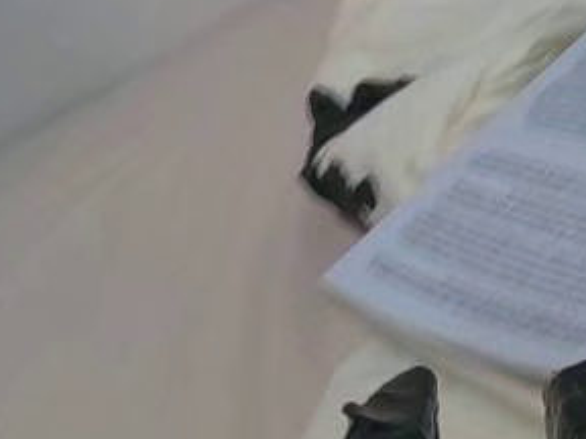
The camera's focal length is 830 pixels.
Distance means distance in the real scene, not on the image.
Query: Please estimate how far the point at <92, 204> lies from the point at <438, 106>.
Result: Looks like 51.9 cm.
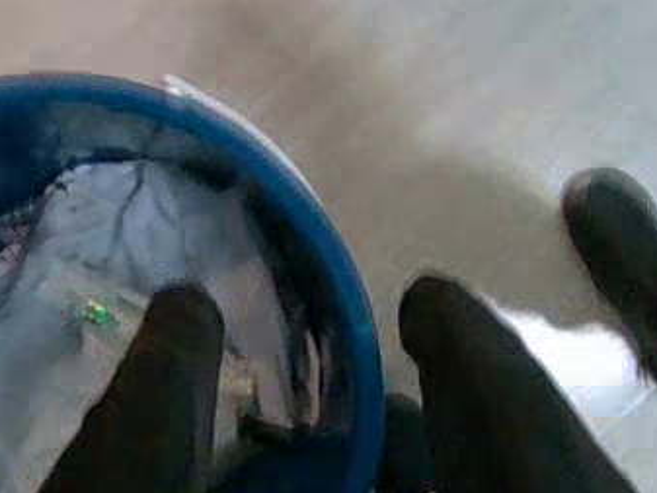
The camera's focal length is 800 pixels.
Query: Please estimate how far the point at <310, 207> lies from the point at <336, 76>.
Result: Looks like 28.4 cm.
